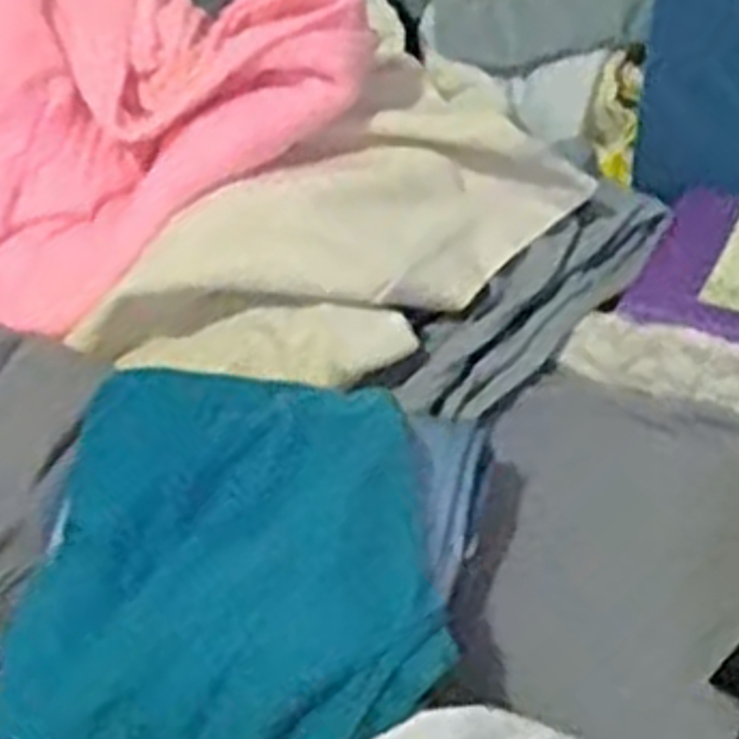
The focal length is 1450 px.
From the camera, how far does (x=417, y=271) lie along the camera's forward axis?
2.760 ft

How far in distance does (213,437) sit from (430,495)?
105mm

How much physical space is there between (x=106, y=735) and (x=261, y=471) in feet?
0.46

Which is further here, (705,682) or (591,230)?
(591,230)

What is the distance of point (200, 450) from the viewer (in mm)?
681

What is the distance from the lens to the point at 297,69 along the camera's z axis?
0.84m

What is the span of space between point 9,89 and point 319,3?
0.694ft

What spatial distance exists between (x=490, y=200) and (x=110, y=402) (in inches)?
10.97

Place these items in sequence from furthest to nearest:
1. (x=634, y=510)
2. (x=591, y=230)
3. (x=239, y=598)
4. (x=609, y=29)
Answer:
(x=609, y=29), (x=591, y=230), (x=634, y=510), (x=239, y=598)

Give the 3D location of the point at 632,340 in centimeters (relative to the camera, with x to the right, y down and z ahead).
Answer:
(14.4, -1.6, 78.7)

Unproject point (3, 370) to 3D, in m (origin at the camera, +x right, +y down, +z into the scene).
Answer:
(-0.195, 0.002, 0.805)

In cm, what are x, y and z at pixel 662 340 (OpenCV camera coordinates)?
(15.9, -1.6, 78.1)

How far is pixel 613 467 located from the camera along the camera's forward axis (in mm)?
763

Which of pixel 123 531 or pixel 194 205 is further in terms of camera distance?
pixel 194 205

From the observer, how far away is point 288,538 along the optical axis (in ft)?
2.13

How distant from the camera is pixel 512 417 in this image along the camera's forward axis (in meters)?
0.79

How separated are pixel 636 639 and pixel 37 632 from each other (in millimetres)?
275

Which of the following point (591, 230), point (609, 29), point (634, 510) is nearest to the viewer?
point (634, 510)

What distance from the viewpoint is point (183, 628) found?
0.62 m

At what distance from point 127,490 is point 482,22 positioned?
453mm

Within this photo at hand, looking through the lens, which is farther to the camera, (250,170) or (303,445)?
(250,170)

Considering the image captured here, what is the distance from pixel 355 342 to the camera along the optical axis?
812 millimetres

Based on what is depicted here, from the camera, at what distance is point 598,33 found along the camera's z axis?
944 millimetres
